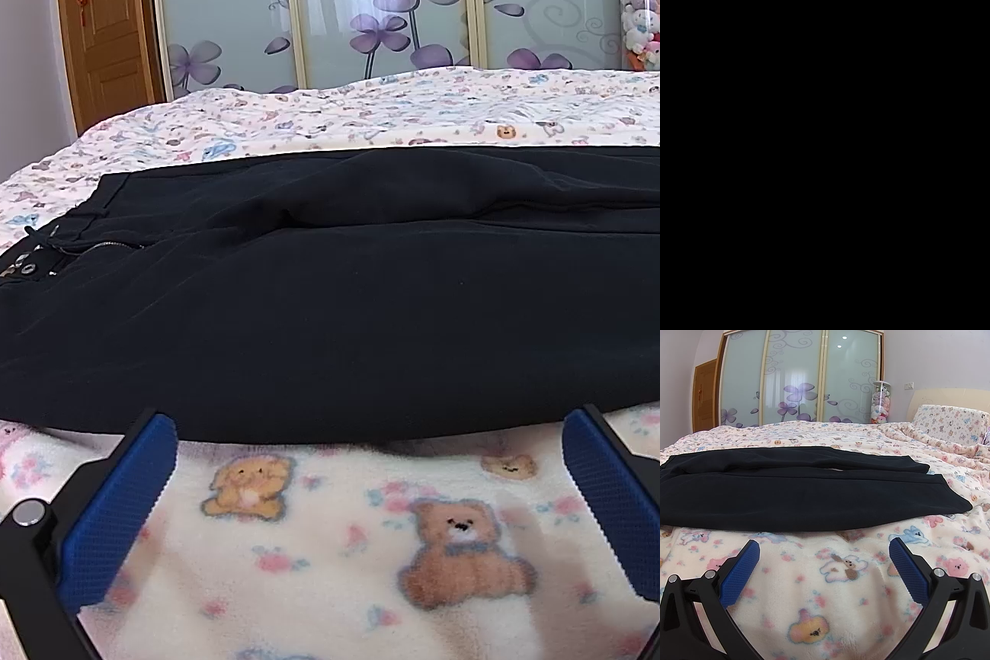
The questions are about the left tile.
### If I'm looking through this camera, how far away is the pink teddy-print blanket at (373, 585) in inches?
4.3 inches

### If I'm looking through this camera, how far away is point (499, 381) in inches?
6.6 inches

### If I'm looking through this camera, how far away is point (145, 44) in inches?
78.3 inches

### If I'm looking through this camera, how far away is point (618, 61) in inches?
69.4 inches

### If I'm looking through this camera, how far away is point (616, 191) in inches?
11.7 inches

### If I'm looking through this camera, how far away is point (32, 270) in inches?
14.5 inches

